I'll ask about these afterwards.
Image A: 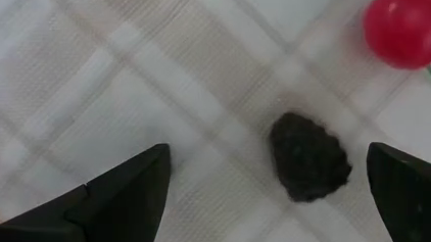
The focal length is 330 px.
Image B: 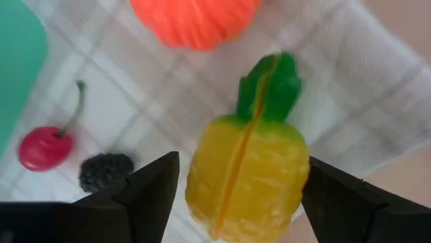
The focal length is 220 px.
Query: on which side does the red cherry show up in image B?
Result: left
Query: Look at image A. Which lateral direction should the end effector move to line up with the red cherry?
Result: right
